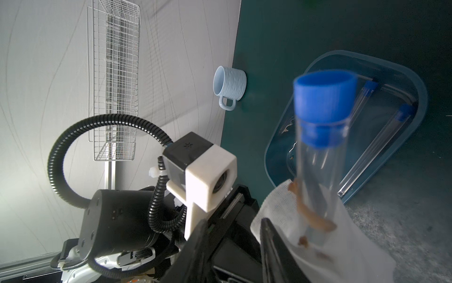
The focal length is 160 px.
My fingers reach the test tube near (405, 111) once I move 22.9 centimeters right, 2.3 centimeters up and 14.4 centimeters forward.
